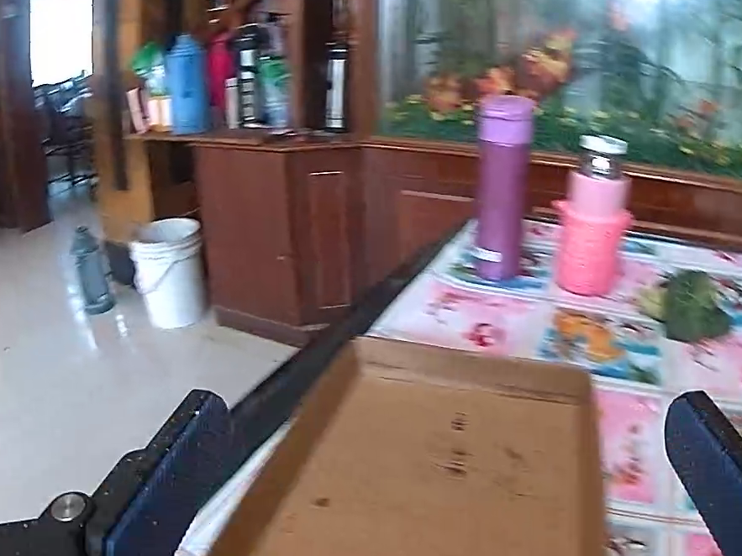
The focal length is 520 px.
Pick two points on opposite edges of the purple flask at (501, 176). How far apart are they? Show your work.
Physical size ~ 22.7 cm
Edge pixels: (495, 280), (507, 96)
Apparent size = sqrt((507 - 495)**2 + (280 - 96)**2) = 184 px
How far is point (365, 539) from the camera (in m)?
0.28
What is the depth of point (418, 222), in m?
1.63
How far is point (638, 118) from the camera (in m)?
1.42
